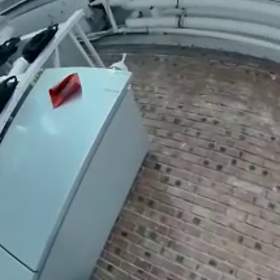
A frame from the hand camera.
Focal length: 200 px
[request] What's the range from the camera to the spot at (138,140)? Answer in a sentence.
[reply] The camera sees the spot at (138,140) at a depth of 107.9 cm.
[request] Relative to the spot at (202,268), how far back does the spot at (124,214) sit? Answer in a sentence.
[reply] The camera's distance to the spot at (124,214) is greater than its distance to the spot at (202,268) by 27.9 cm.
[request] Camera distance of the spot at (169,175)? Tell me briefly.
[reply] The spot at (169,175) sits 119.7 cm from the camera.
[request] Determine the distance from the spot at (206,56) to the spot at (202,268). Answer in a sentence.
[reply] The 3D distance between the spot at (206,56) and the spot at (202,268) comes to 158.7 cm.
